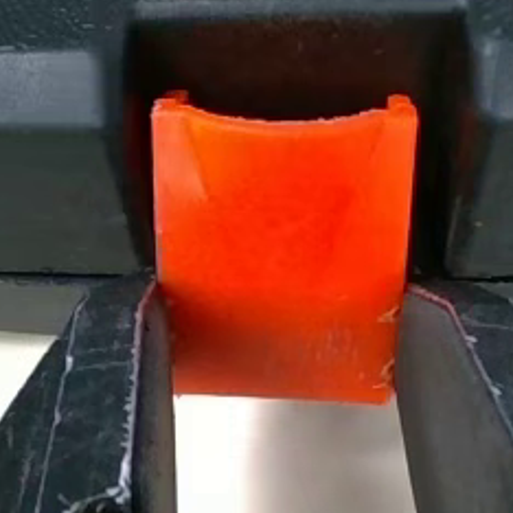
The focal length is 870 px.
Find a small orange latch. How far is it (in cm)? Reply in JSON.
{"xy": [279, 215], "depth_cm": 10.1}
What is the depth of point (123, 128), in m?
0.094
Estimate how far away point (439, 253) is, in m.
0.107
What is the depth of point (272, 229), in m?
0.102
